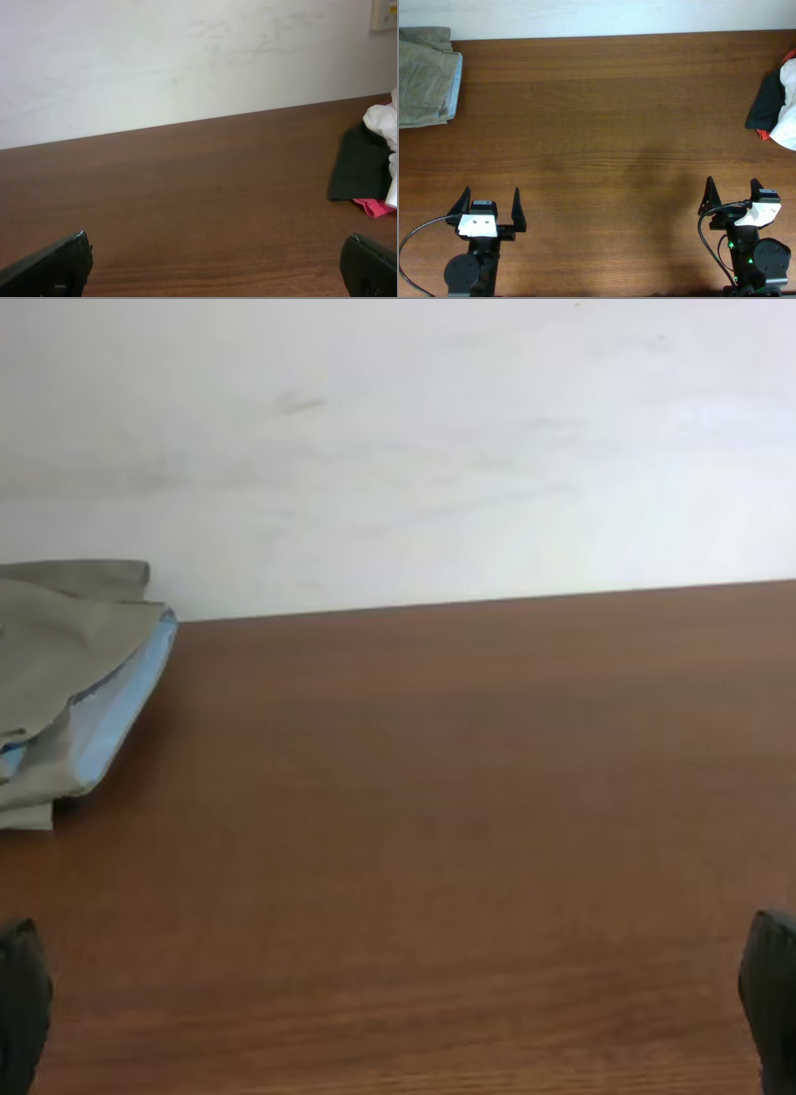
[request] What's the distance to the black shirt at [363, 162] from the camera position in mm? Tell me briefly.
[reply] Looks like 376 mm.
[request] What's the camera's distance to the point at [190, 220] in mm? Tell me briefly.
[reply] About 353 mm from the camera.
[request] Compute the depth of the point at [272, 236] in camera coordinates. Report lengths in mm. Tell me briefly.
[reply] Estimated at 304 mm.
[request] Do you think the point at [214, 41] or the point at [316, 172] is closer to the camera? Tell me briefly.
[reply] The nearer one is the point at [316, 172].
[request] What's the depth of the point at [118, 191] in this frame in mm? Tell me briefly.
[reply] It's roughly 445 mm from the lens.
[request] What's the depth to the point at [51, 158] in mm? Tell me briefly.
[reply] Looks like 602 mm.
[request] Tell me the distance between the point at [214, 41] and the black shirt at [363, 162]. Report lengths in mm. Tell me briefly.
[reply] Just about 368 mm.
